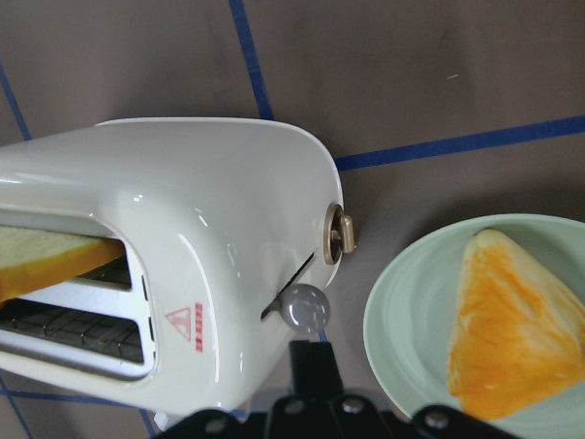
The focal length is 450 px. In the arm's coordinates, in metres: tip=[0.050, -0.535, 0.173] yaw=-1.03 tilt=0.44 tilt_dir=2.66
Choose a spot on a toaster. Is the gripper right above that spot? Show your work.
Toaster: pixel (218, 205)
Spot straight below the gripper: (388, 209)
Error right in the image ≈ -0.049 m
Error up in the image ≈ 0.046 m
Image right, in the arm's axes = (cos(yaw), sin(yaw)) = (cos(-1.03), sin(-1.03)) = (0.515, -0.857)
Image up, in the arm's axes = (-sin(yaw), cos(yaw)) = (0.857, 0.515)
Move = error right × image right + error up × image up = -0.049 × (0.515, -0.857) + 0.046 × (0.857, 0.515) = (0.014, 0.066) m
Target = tip + move = (0.050, -0.535) + (0.014, 0.066) = (0.064, -0.469) m
Length of the move = √(0.014² + 0.066²) = 0.067 m
Lined up (within 0.02 m)? 0.067 ≥ 0.02, so no
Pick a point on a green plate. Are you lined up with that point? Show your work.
Green plate: pixel (409, 315)
Spot straight below the gripper: (388, 209)
Error right in the image ≈ 0.020 m
Error up in the image ≈ -0.082 m
Image right, in the arm's axes = (cos(yaw), sin(yaw)) = (cos(-1.03), sin(-1.03)) = (0.515, -0.857)
Image up, in the arm's axes = (-sin(yaw), cos(yaw)) = (0.857, 0.515)
Move = error right × image right + error up × image up = 0.020 × (0.515, -0.857) + (-0.082) × (0.857, 0.515) = (-0.060, -0.059) m
Target = tip + move = (0.050, -0.535) + (-0.060, -0.059) = (-0.010, -0.594) m
Length of the move = √((-0.060)² + (-0.059)²) = 0.084 m
Lined up (within 0.02 m)? 0.084 ≥ 0.02, so no
